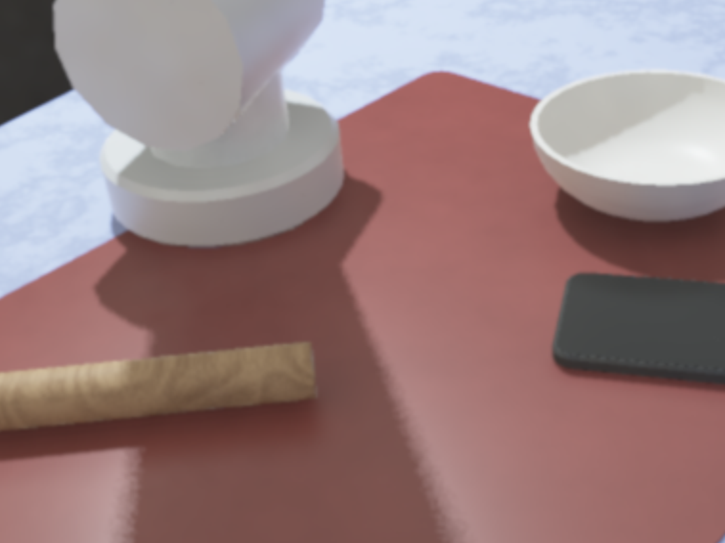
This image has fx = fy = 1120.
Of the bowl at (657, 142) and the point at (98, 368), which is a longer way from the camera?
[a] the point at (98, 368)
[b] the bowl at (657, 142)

[b]

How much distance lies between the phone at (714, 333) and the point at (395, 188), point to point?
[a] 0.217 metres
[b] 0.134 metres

[a]

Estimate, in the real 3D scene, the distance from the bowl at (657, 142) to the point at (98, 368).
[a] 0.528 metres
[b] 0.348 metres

[b]

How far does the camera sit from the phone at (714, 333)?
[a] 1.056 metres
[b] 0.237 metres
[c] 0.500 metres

[c]

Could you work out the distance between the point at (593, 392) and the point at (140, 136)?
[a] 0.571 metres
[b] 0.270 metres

[b]

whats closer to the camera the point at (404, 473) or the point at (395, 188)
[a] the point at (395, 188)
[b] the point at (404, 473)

[b]

